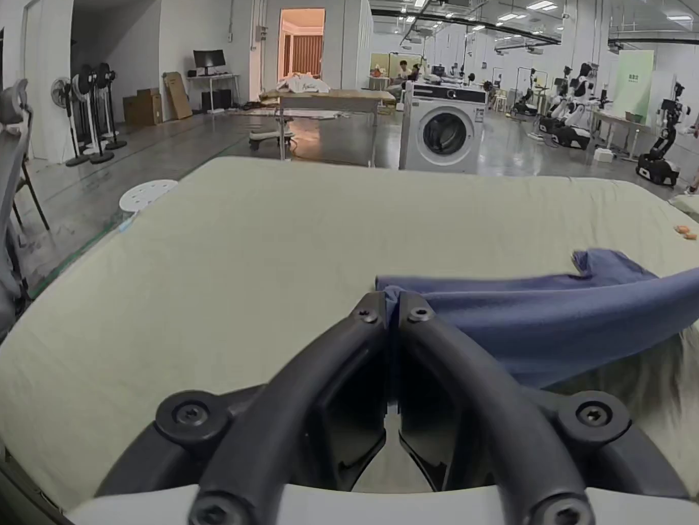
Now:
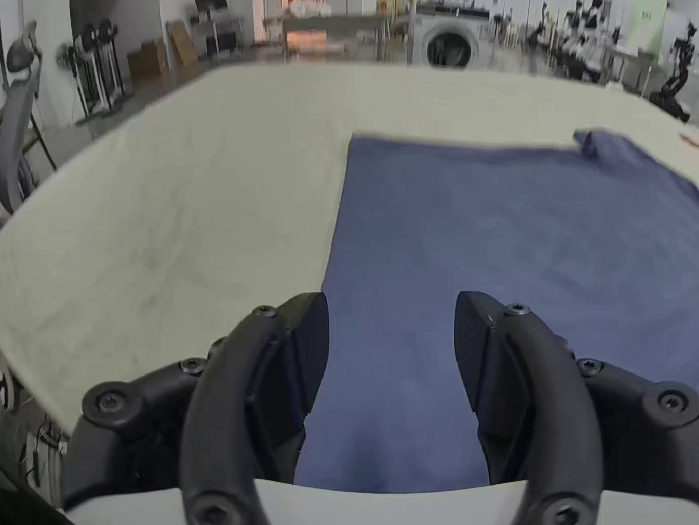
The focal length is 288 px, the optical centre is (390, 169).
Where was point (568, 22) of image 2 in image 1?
[557, 89]
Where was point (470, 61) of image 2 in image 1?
[465, 144]
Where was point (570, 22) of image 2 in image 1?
[559, 88]
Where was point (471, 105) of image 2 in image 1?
[477, 238]
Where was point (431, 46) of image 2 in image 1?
[427, 128]
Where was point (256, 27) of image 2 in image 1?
[252, 87]
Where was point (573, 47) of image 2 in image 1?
[562, 114]
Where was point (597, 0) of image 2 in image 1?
[585, 67]
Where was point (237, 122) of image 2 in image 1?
[239, 260]
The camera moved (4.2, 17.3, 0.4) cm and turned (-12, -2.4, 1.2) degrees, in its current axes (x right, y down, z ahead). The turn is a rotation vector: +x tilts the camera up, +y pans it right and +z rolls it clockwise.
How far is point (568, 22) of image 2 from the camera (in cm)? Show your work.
Match in image 1: (557, 89)
Lens distortion: too large to triangulate
Depth ≈ 491.4 cm
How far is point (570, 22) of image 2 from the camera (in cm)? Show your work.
Match in image 1: (559, 88)
Lens distortion: too large to triangulate
Depth ≈ 481.6 cm
